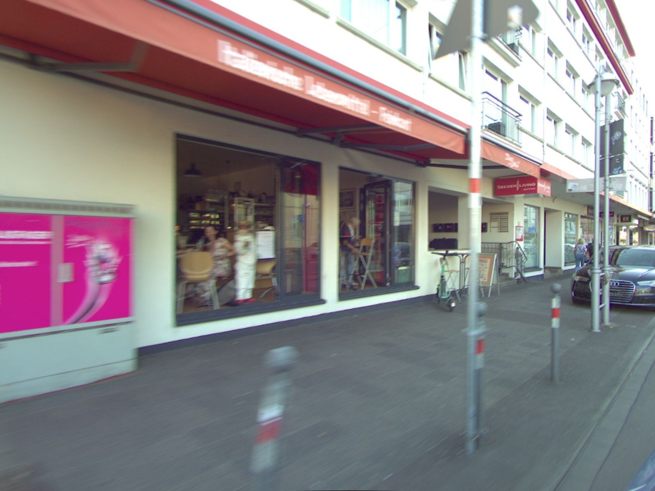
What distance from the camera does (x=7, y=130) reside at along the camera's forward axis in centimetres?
410

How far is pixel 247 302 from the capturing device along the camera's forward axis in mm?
6348

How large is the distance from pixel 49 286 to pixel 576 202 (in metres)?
21.1

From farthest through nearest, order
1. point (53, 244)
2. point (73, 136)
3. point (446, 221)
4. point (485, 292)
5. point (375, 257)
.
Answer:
point (446, 221), point (485, 292), point (375, 257), point (73, 136), point (53, 244)

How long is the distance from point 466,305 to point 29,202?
7.89 metres

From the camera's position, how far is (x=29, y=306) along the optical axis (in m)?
3.80

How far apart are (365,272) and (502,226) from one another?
6.84 m

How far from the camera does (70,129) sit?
14.6 ft

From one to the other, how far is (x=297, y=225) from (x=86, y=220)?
3685mm

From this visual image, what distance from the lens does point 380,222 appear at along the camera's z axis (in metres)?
9.24

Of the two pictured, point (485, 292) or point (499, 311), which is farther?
point (485, 292)

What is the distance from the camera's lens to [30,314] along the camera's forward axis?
3.79 metres

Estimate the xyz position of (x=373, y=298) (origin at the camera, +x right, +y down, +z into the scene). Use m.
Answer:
(0.94, 1.01, 8.11)

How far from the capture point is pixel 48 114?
4.32 metres

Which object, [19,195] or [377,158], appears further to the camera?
[377,158]

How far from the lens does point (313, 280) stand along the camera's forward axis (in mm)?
7276

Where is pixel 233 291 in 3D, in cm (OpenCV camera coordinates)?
(-142, 67, 624)

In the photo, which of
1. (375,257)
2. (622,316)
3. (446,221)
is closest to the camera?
(622,316)

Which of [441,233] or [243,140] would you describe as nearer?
[243,140]

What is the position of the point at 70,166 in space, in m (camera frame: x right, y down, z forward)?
(-2.72, -0.81, 4.46)

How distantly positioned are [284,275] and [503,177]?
7.59 meters

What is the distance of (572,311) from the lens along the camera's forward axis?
26.9 ft

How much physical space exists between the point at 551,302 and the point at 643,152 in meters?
36.4
